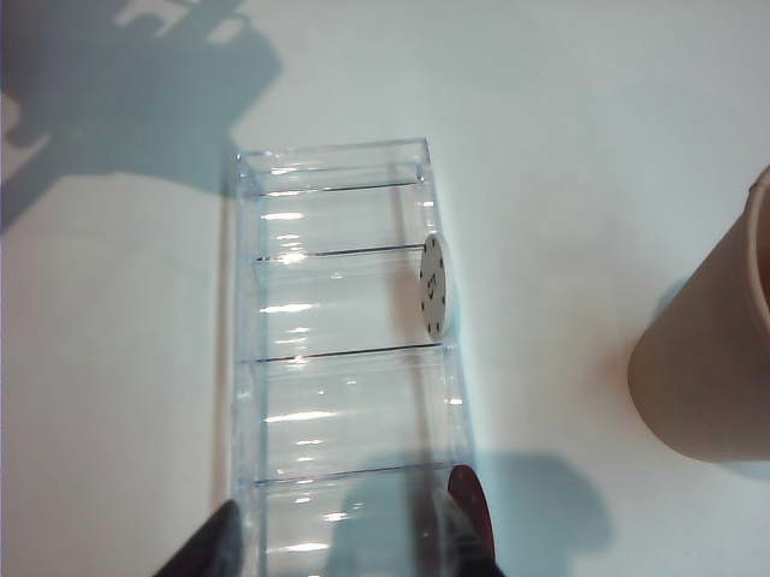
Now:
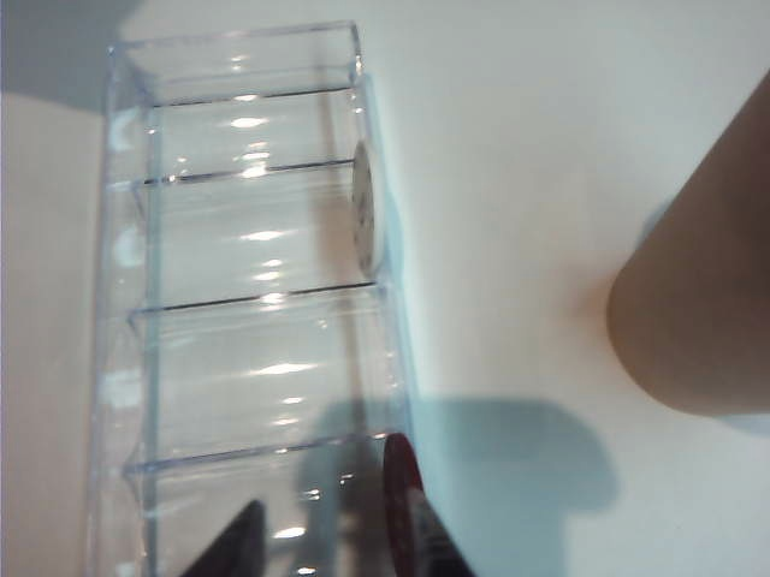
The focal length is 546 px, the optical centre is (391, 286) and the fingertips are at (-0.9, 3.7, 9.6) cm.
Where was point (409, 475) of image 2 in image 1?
[475, 495]
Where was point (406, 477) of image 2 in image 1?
[473, 498]
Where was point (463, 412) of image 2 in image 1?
[506, 462]
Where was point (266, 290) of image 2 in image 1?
[351, 347]
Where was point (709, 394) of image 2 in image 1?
[710, 445]
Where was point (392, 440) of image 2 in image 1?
[459, 469]
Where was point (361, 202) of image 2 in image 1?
[431, 280]
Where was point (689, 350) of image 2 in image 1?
[694, 409]
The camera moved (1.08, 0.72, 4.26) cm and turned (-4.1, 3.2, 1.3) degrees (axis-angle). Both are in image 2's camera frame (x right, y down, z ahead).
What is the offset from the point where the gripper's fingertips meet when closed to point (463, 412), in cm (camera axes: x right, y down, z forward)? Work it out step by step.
Same point in image 1: (506, 462)
Lens distortion: small, but the shift is too small to rely on once the turn is undone
Estimated depth ≈ 15.3 cm
Right of the camera = (x - centre x) · depth / focal length = (463 - 391) · 15.3 / 546 = 2.0 cm
Down from the camera = (y - centre y) · depth / focal length = (412 - 286) · 15.3 / 546 = 3.5 cm
From the fingertips = (right, down, depth) - fingertips = (2.0, 3.5, 15.3) - (-0.9, 3.7, 9.6) = (2.9, -0.2, 5.7) cm
If I closed now, would that point be between the fingertips? no
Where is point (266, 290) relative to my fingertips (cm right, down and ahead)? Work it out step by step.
Same point in image 1: (351, 347)
Lens distortion: small
With the camera's turn undone = (351, 347) rotated by (4.1, -3.2, -1.3) degrees = (321, 309)
Disparity in x = 321 - 266 = 55 px
Pixels from centre = 321 - 391 = -70 px
Depth = (focal length · move right - pixels from centre · move ahead) / disparity = (546 · 1.08 - (-70) · 4.26) / 55 = (589.68 - (-298.2)) / 55 = 887.88 / 55 = 16.1 cm
Right of the camera = (x - centre x) · depth / focal length = (266 - 391) · 16.1 / 546 = -3.7 cm
Down from the camera = (y - centre y) · depth / focal length = (290 - 286) · 16.1 / 546 = 0.1 cm
From the fingertips = (right, down, depth) - fingertips = (-3.7, 0.1, 16.1) - (-0.9, 3.7, 9.6) = (-2.8, -3.6, 6.5) cm
If I closed now, would that point be between the fingertips? no
